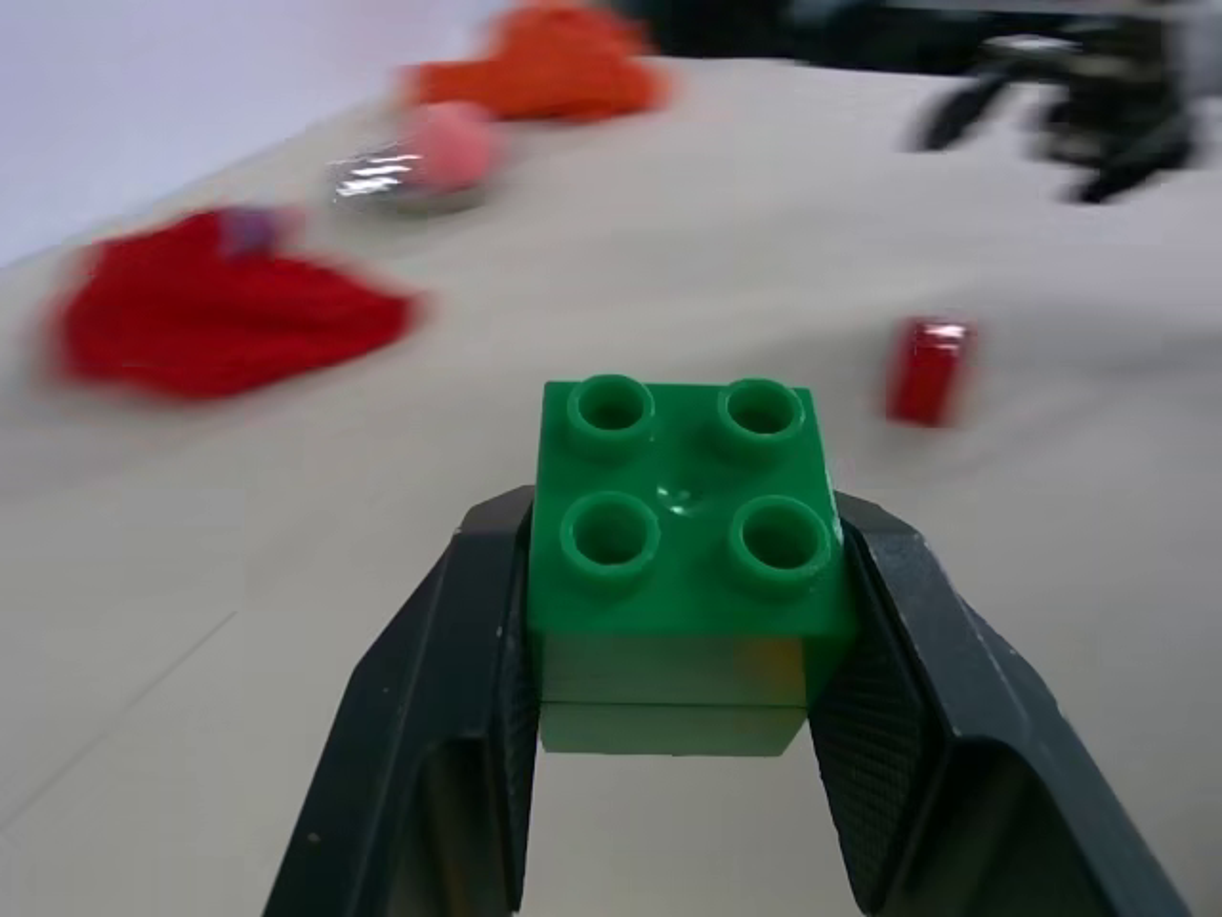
will need to grip the red cube located at column 936, row 344, how wide is it
A) 3 cm
B) 5 cm
C) 16 cm
D) 9 cm
A) 3 cm

How long is the red cube located at column 936, row 344 physically?
A) 5 cm
B) 3 cm
C) 8 cm
A) 5 cm

